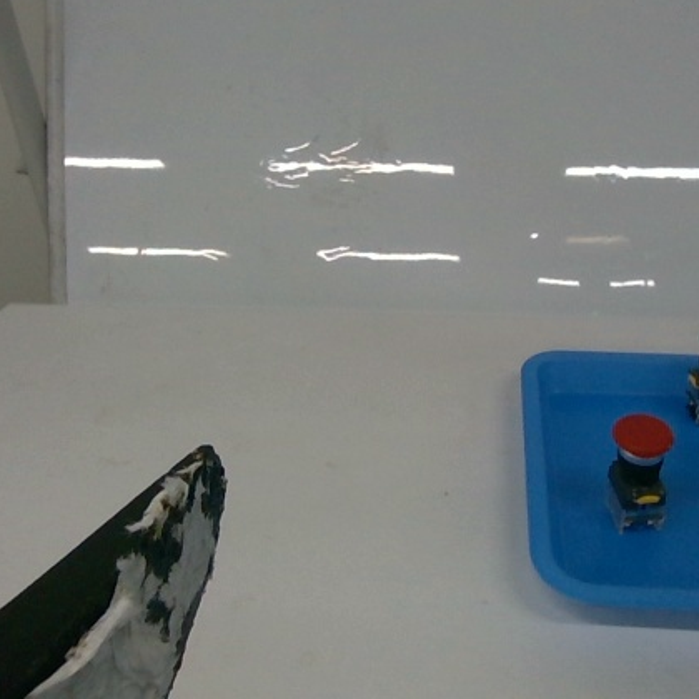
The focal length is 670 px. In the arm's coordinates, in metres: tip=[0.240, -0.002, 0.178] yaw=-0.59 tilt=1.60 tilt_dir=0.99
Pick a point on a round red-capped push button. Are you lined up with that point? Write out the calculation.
Round red-capped push button: pixel (641, 433)
Where the gripper would land, going straight down: below the image
Gap right in the image ≈ 0.117 m
Gap up in the image ≈ 0.262 m
Image right, in the arm's axes = (cos(yaw), sin(yaw)) = (cos(-0.59), sin(-0.59)) = (0.831, -0.556)
Image up, in the arm's axes = (-sin(yaw), cos(yaw)) = (0.556, 0.831)
Move = gap right × image right + gap up × image up = 0.117 × (0.831, -0.556) + 0.262 × (0.556, 0.831) = (0.243, 0.153) m
Target = tip + move = (0.240, -0.002) + (0.243, 0.153) = (0.483, 0.151) m
Distance to move = √(0.243² + 0.153²) = 0.287 m
Lined up (within 0.02 m)? 0.287 ≥ 0.02, so no
